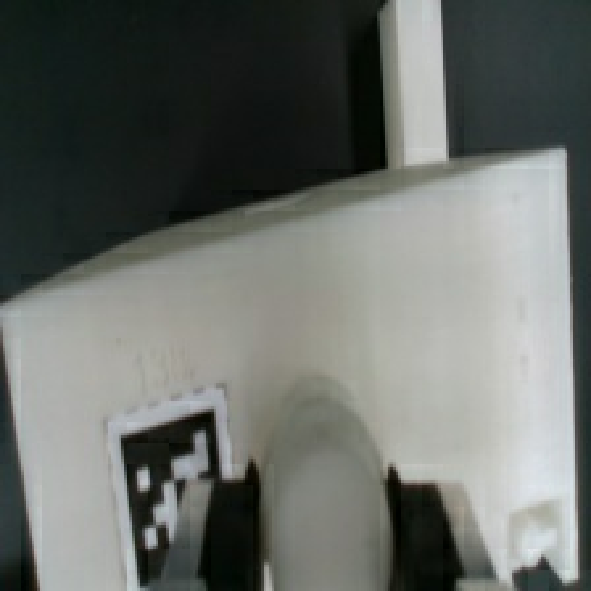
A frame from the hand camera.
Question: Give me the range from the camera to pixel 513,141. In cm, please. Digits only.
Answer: 22.8

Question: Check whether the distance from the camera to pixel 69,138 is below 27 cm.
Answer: yes

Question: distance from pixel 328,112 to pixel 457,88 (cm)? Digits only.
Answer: 7.0

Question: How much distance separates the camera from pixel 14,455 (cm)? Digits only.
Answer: 22.4

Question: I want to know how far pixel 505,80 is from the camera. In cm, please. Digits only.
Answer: 22.5

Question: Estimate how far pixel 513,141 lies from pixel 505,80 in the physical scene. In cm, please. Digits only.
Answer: 1.9

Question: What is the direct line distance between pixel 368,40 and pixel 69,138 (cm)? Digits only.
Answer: 15.5

